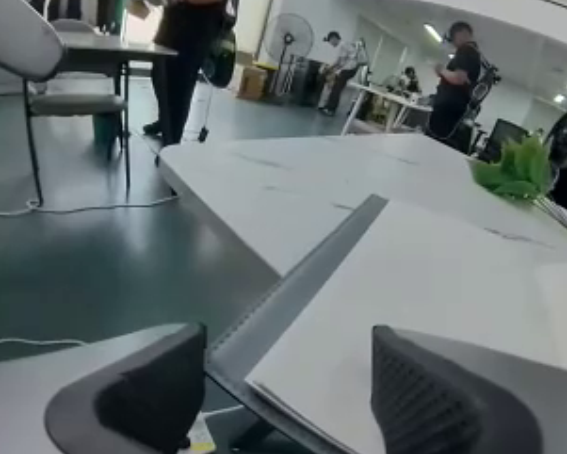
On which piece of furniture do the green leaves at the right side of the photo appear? On the white table
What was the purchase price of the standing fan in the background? The photo cannot show its price.
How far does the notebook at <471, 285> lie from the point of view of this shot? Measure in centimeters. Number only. 17.2
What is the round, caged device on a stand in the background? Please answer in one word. Fan
